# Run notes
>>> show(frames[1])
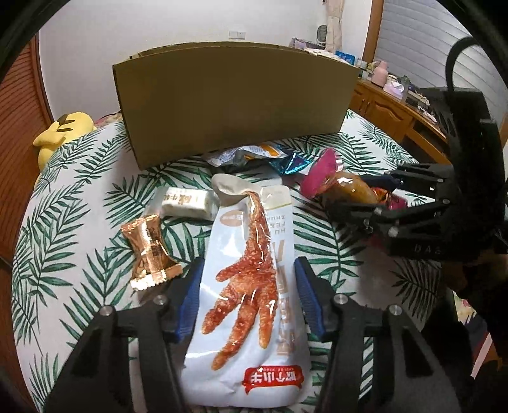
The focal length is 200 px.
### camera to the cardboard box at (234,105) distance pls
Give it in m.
From where the picture was taken, the cardboard box at (234,105) is about 0.184 metres away.

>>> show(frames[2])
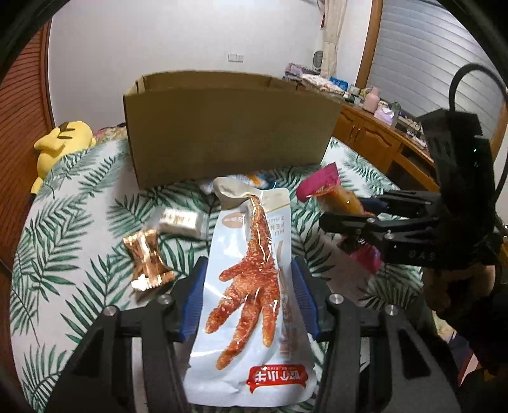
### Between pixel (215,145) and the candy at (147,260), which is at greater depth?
Looking at pixel (215,145) and the candy at (147,260), the one further back is pixel (215,145).

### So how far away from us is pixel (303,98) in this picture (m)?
The range from the camera to pixel (303,98) is 0.224 metres.

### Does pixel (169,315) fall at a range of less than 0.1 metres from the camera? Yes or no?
yes

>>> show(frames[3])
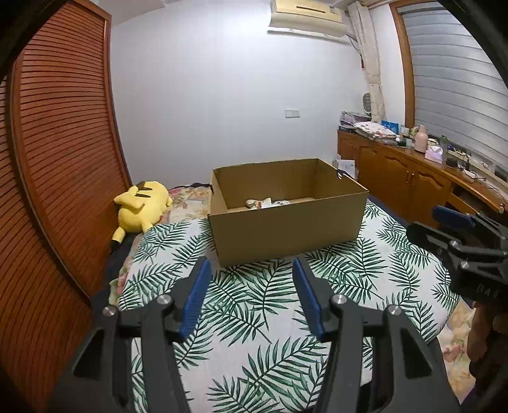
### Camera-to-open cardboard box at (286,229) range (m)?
From the look of it, the open cardboard box at (286,229) is 0.344 metres from the camera.

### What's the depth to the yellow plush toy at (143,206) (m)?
The camera is separated from the yellow plush toy at (143,206) by 0.902 metres.

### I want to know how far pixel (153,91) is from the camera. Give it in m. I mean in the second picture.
The distance from the camera to pixel (153,91) is 0.145 metres.

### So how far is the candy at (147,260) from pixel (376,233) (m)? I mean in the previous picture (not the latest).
The candy at (147,260) and pixel (376,233) sit about 0.179 metres from each other.

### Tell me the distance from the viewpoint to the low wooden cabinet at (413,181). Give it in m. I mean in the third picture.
The distance between the lens and the low wooden cabinet at (413,181) is 1.135 metres.

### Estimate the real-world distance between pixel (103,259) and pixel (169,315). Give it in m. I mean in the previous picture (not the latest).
The segment joining pixel (103,259) and pixel (169,315) has a length of 0.134 metres.

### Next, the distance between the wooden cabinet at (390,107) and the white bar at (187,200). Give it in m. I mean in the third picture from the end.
The distance separating the wooden cabinet at (390,107) and the white bar at (187,200) is roughly 1.495 metres.

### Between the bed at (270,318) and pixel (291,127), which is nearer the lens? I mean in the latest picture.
Looking at pixel (291,127) and the bed at (270,318), what sits nearer the lens is the bed at (270,318).

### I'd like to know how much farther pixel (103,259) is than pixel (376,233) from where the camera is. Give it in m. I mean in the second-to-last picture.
From the viewpoint, pixel (103,259) is farther than pixel (376,233) by approximately 0.021 metres.

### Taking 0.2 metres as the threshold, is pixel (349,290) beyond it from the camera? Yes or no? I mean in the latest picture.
yes

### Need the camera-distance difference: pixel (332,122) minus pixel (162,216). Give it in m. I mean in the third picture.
Along the depth axis, pixel (332,122) lies beyond pixel (162,216) by 1.029 metres.

